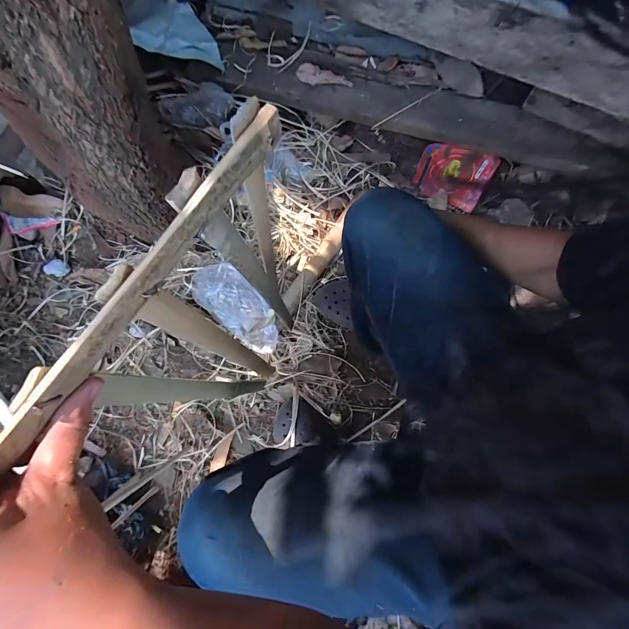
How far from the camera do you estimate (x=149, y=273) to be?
0.176m

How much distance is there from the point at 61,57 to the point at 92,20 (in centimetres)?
5.8

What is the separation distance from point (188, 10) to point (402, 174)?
0.739 m

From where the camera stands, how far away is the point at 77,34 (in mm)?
401

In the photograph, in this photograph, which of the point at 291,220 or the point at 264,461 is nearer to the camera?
the point at 264,461

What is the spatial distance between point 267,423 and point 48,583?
0.674 metres

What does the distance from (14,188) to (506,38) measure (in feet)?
3.745

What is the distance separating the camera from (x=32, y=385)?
0.161 m

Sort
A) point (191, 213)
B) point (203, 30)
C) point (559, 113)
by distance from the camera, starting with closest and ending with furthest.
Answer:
point (191, 213) → point (559, 113) → point (203, 30)

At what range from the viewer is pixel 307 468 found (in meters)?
0.395

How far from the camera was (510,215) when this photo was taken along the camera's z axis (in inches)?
34.64

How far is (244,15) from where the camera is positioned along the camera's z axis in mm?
893

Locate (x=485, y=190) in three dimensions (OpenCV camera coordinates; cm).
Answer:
(44.9, -32.5, 87.8)

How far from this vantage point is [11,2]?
1.176 ft

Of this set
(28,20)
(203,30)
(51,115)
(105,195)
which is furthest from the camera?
(203,30)

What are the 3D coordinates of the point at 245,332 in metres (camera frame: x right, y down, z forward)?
(-0.164, 0.042, 0.798)

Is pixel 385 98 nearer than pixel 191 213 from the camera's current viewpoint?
No

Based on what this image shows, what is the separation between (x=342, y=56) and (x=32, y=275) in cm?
98.4

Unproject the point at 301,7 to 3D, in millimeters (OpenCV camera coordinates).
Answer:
(-32, -779, 852)

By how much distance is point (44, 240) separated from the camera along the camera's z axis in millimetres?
875

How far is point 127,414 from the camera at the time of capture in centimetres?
80.4

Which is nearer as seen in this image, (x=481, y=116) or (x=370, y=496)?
(x=370, y=496)

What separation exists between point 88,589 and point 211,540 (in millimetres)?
185
